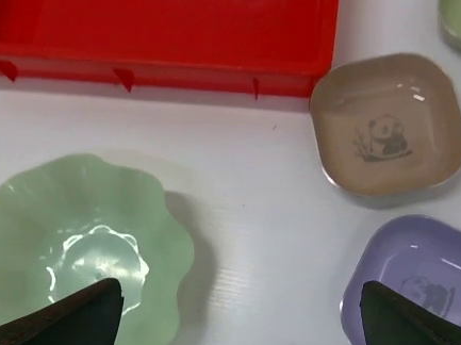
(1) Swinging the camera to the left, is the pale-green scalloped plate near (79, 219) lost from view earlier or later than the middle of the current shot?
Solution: Later.
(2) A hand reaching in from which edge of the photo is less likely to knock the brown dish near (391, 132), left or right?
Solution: Left.
